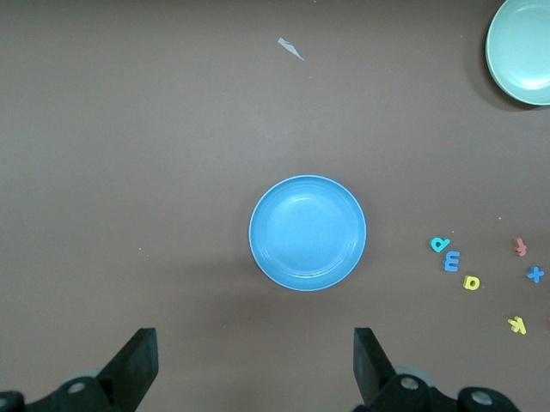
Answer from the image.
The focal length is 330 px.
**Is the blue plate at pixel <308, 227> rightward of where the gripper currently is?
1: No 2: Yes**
2

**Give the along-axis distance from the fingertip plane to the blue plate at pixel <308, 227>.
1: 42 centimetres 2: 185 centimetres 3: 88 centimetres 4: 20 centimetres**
1

